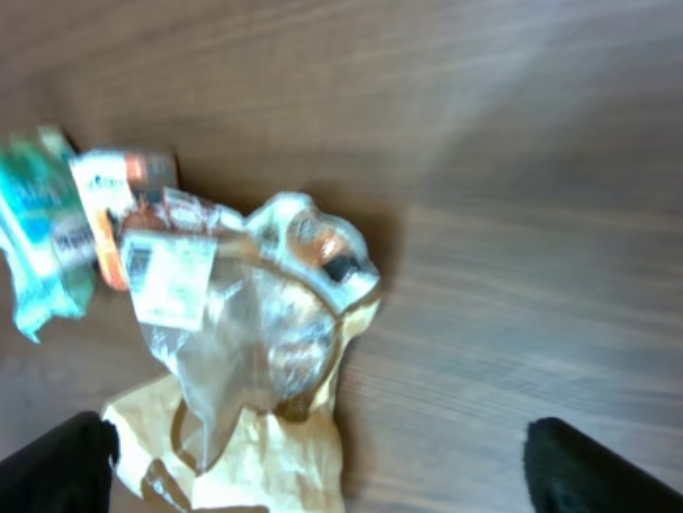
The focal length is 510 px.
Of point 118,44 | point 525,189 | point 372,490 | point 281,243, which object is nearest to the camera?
point 525,189

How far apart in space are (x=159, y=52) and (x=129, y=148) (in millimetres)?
60

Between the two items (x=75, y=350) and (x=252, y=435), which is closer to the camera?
(x=252, y=435)

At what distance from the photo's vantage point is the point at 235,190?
0.263 metres

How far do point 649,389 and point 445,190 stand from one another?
11.6 cm

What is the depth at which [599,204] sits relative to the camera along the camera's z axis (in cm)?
19.1

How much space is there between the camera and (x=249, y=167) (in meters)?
0.253

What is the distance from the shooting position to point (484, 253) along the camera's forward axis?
0.217 m

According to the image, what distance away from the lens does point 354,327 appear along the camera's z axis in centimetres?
24.2

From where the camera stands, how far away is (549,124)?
189mm

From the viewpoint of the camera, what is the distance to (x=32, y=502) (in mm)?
68

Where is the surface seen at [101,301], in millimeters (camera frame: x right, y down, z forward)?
(-167, 31, 348)

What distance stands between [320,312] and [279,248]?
0.036 meters

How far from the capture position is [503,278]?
217mm

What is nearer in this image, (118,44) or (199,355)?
(199,355)

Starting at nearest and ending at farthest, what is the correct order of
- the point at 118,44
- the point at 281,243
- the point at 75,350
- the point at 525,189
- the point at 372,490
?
the point at 525,189 → the point at 281,243 → the point at 118,44 → the point at 372,490 → the point at 75,350

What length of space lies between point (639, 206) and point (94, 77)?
0.899 feet

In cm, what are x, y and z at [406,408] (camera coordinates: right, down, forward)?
(3.4, 7.9, 26.5)

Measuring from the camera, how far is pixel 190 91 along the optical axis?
9.97 inches

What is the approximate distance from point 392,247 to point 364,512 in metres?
0.174

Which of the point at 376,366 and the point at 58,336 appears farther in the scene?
the point at 58,336

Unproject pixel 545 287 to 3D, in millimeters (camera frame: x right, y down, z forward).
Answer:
(84, 13, 211)

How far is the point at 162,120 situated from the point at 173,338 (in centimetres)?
11.8
